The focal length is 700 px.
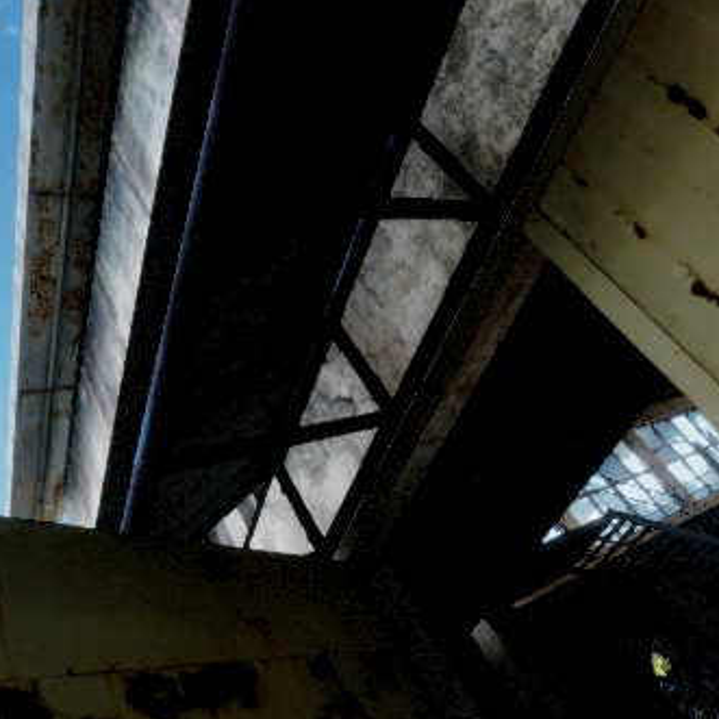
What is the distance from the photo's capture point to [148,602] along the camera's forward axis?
3.19m

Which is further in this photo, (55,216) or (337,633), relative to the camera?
(55,216)

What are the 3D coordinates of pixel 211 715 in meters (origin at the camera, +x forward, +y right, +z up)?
(2.98, -0.56, -1.43)

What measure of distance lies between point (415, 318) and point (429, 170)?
0.83m

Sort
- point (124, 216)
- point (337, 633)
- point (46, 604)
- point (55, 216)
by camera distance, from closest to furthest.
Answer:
point (46, 604) → point (337, 633) → point (124, 216) → point (55, 216)

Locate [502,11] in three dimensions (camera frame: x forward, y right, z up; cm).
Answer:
(318, 69, 165)

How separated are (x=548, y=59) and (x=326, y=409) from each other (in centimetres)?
280

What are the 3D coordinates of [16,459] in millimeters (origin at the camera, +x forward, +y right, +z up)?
(11080, -4773, -1410)

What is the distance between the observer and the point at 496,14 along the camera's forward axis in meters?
3.21

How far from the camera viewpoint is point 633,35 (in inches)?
101

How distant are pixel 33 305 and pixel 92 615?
23.9 ft

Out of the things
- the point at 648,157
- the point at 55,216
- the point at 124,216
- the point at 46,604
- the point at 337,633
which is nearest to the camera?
the point at 648,157

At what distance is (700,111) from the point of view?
238 centimetres

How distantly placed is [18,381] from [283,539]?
19.3 feet

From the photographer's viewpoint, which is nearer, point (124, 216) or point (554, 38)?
point (554, 38)

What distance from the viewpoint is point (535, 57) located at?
120 inches

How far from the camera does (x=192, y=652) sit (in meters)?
3.16

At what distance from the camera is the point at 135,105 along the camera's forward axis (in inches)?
292

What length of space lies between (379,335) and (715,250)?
2.29 m

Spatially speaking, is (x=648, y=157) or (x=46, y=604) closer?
(x=648, y=157)

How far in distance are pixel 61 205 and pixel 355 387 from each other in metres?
5.54

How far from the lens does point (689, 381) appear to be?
2.54 m

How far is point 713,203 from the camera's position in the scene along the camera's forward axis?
2375 mm
